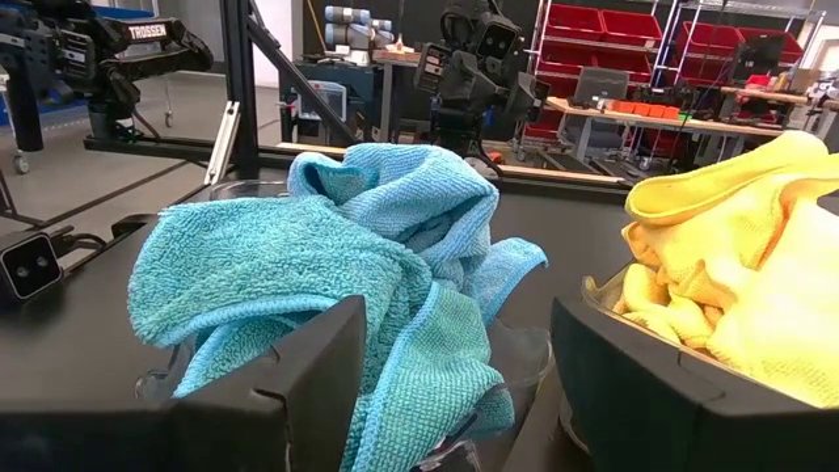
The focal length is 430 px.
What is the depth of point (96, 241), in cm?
43.7
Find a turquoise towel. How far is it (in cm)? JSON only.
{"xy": [252, 261], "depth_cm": 19.5}
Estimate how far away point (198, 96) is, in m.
4.331
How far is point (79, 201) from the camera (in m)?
2.644
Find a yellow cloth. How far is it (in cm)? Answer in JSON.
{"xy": [732, 234], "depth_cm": 26.6}
